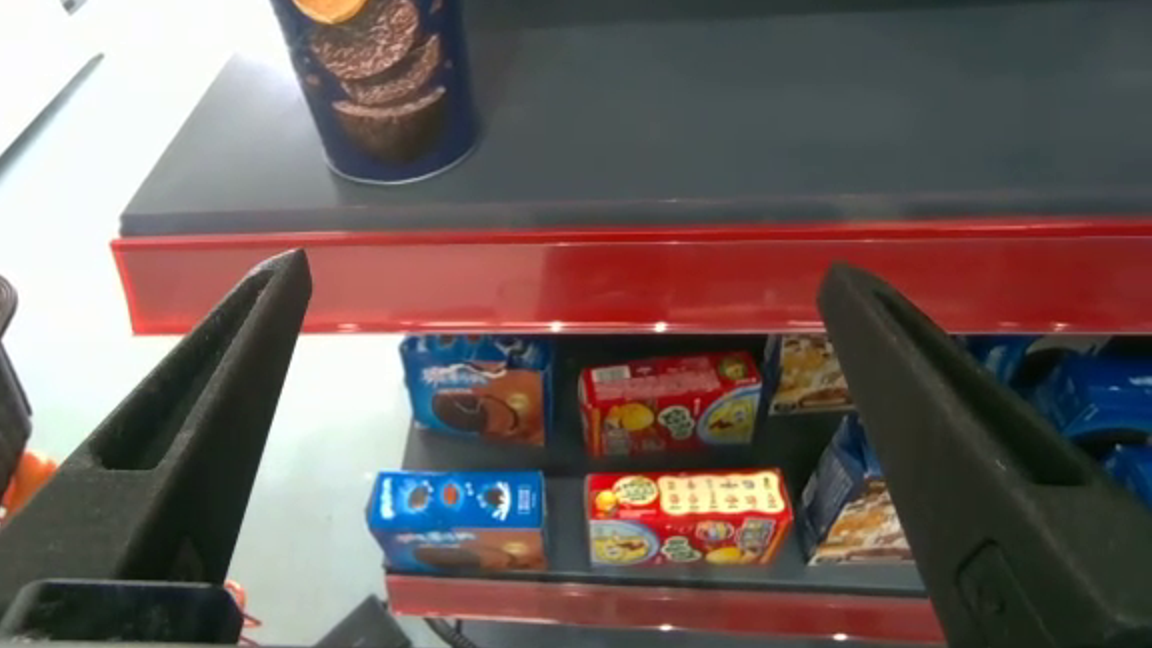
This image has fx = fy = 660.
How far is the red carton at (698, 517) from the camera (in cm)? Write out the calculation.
Actual size ≈ 14.7 cm
Endpoints: (589, 521), (791, 515)
Size in pixels = √((791 - 589)² + (521 - 515)²) = 202 px
Depth = focal length × actual size / size in pixels = 660 × 14.7 / 202 = 48.0 cm
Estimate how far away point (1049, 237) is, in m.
0.21
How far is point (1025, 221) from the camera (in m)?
0.22
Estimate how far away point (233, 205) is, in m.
0.25
